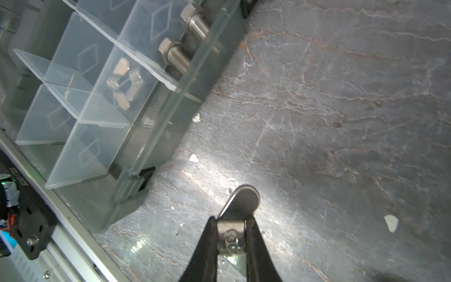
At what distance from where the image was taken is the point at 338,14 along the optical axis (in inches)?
5.45

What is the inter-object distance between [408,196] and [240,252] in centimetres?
14.5

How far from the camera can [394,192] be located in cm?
12.6

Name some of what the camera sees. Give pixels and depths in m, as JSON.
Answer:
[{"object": "silver wing nut", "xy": [244, 199], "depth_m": 0.090}]

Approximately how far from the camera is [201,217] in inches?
6.73

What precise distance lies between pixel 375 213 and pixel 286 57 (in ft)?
0.48

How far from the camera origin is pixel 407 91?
12.5 centimetres

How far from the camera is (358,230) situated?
13.2 cm

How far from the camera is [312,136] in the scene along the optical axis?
143 mm

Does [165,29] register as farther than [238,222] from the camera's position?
Yes

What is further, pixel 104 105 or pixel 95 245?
pixel 95 245

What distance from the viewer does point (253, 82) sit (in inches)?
6.21

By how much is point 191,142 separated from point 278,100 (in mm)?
98

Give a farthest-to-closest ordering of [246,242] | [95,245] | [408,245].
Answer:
[95,245] → [408,245] → [246,242]

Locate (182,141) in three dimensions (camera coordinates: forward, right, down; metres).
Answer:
(0.178, -0.054, 0.007)

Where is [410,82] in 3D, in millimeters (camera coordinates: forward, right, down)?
(124, 140, -38)

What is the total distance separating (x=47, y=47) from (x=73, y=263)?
0.862 ft

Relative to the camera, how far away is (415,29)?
0.406 feet
